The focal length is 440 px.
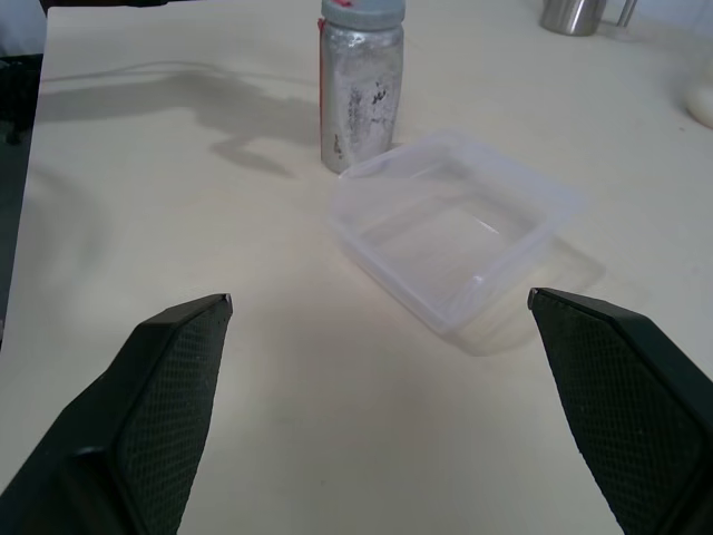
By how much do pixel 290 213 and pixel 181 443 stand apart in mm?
229

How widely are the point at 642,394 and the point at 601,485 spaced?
20 mm

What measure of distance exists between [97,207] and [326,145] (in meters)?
0.159

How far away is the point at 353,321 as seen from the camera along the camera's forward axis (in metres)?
0.226

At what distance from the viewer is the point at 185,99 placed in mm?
396

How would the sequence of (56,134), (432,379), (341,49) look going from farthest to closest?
(56,134) > (341,49) > (432,379)

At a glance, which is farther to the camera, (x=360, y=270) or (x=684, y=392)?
(x=360, y=270)

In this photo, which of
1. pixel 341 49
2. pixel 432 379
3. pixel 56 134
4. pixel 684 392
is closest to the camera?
pixel 684 392

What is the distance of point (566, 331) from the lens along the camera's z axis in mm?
87

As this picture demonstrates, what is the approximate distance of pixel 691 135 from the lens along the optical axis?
1.293ft

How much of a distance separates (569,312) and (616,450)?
0.026 m

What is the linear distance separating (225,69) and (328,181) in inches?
8.43

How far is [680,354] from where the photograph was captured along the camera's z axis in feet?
0.218

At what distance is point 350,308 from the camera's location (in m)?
0.233

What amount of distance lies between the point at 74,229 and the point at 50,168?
0.262 ft

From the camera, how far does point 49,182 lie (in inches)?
12.04

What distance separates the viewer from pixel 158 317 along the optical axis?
8.0 cm

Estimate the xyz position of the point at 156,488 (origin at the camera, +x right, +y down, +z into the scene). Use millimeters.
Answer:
(-28, 33, 63)

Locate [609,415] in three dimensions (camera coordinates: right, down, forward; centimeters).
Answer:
(4.3, 2.6, 7.3)

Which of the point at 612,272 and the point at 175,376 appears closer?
the point at 175,376

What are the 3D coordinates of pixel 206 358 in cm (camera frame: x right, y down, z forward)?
(-2.8, 1.9, 8.6)

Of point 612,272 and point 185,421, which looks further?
point 612,272

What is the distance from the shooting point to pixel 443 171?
1.090 ft
